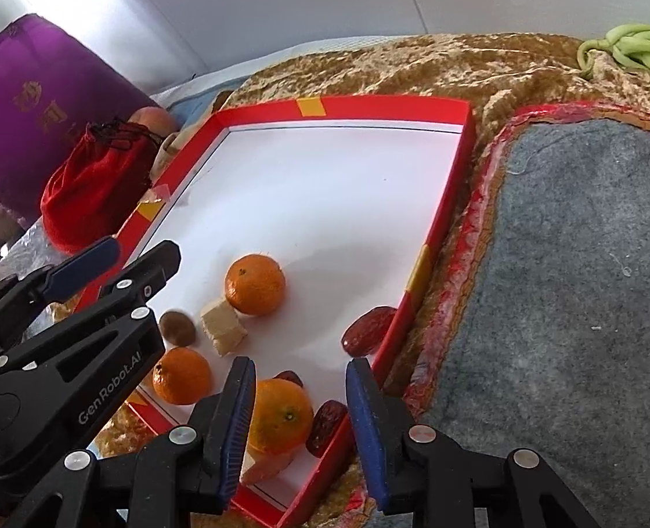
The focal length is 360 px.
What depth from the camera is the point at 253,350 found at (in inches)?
7.76

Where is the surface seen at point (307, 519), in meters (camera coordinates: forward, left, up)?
(0.135, 0.006, -0.119)

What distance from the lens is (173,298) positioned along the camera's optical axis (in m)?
0.25

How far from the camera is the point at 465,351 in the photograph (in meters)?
0.15

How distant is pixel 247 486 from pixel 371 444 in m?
0.11

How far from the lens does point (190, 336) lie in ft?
0.68

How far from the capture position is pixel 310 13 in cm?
35.3

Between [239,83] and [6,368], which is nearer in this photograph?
[6,368]

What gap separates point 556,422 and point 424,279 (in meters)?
0.09

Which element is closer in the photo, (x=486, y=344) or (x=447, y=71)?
(x=486, y=344)

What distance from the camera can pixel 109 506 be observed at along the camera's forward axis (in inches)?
2.11

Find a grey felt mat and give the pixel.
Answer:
[606, 341]

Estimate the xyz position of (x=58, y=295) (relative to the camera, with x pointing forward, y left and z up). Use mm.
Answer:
(143, 134, -15)

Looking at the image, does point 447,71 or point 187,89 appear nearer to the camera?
point 447,71

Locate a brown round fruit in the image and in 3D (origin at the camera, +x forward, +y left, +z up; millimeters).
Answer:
(178,328), at (203, 89, -39)

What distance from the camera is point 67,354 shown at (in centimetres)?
8.8

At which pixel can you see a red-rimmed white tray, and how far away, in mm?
[426, 260], 164 mm

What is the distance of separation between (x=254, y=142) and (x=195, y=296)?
16.0 centimetres

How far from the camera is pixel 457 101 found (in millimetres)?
202

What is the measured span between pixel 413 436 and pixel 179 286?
22.2 cm

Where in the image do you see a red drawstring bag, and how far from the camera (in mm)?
(96, 196), 306 mm
